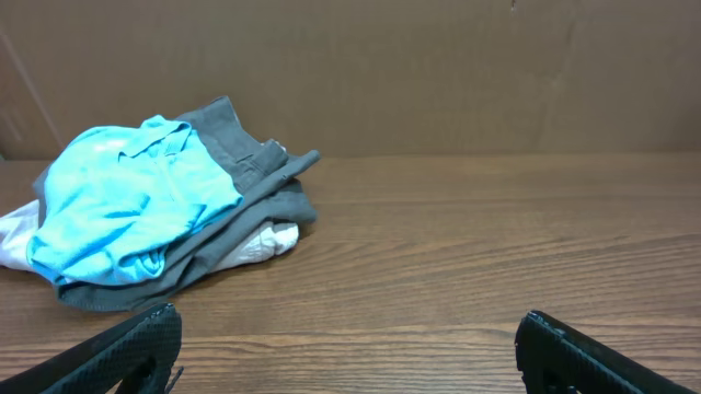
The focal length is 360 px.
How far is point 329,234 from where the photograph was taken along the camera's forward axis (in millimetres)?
417

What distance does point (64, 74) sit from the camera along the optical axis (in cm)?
52.1

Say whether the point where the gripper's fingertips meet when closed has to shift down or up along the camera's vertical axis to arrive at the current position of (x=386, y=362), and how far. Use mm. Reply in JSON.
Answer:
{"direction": "down", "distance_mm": 93}

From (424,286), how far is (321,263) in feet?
0.351

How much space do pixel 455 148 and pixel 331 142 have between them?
0.217 m

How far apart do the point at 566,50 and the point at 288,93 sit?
1.435 feet

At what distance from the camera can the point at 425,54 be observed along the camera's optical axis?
536mm

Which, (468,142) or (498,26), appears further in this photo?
(468,142)

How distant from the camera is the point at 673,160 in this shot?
61.8 centimetres

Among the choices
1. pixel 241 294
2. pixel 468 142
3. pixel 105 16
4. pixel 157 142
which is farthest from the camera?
pixel 468 142

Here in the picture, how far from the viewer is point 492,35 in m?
0.528

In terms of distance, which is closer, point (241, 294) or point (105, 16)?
point (241, 294)

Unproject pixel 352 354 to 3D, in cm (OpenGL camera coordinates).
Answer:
(0.1, -12.2, -27.8)

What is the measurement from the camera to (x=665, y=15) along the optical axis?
1.739 ft

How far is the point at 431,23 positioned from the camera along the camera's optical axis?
1.683ft

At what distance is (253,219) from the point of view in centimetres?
34.5

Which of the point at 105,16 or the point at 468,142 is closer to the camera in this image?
the point at 105,16

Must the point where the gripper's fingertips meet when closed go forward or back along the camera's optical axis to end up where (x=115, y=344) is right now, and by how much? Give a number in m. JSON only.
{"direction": "back", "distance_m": 0.025}

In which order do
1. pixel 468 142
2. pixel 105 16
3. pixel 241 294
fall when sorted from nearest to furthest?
pixel 241 294
pixel 105 16
pixel 468 142

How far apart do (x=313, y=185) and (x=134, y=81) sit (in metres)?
0.316

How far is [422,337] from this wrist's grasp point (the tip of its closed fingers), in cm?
22.2

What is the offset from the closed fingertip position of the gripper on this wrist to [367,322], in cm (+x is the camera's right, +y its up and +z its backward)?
(1.5, -7.3, -21.0)

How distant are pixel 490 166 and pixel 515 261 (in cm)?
24.3

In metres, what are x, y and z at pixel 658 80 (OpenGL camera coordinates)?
(0.508, 0.195, -0.582)

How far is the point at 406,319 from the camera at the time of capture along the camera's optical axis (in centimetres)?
30.9

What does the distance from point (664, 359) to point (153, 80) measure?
67.4cm

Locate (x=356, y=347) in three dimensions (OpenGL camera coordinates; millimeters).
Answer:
(4, -119, -283)
